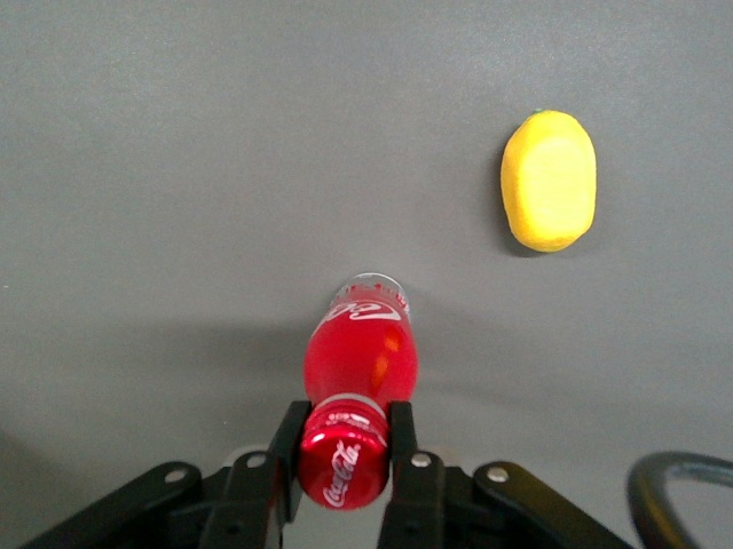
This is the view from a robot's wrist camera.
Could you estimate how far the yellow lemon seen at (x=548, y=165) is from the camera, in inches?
9.6 in
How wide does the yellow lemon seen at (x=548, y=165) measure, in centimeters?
5.1 cm
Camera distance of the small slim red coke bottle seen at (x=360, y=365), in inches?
6.5 in
